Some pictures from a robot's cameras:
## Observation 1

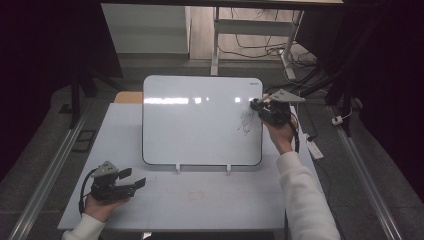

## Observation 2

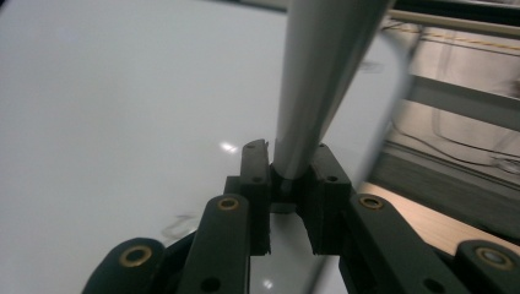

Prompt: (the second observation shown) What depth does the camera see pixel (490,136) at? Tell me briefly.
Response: Pixel (490,136) sits about 5.0 ft away.

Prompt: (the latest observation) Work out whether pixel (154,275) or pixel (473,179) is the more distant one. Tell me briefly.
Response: Pixel (473,179) is the farther one.

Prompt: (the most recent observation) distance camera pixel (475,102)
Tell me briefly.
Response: 4.2 ft, roughly.

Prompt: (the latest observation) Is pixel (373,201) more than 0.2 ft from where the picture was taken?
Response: yes

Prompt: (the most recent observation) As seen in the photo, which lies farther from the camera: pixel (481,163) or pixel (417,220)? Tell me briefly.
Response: Pixel (481,163) lies farther out.

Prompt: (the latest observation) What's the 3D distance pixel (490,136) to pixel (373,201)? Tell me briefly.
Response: Straight line: 6.4 ft.

